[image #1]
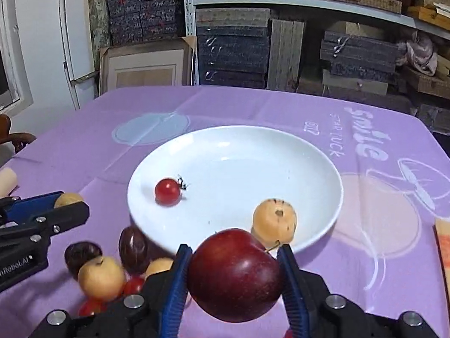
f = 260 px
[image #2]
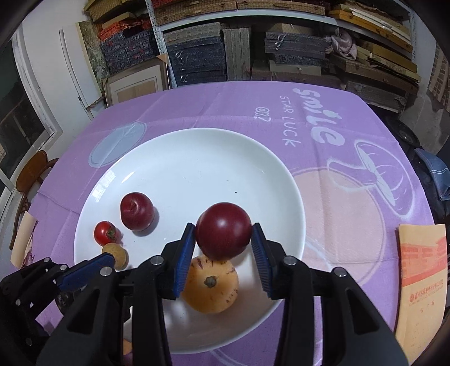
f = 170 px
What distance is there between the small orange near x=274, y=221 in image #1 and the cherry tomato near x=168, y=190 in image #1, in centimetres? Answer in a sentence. They're about 13.0 centimeters apart.
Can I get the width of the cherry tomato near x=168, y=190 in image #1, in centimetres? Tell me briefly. 3.3 centimeters wide.
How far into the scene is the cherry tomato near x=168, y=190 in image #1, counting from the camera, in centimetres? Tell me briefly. Approximately 30.1 centimeters.
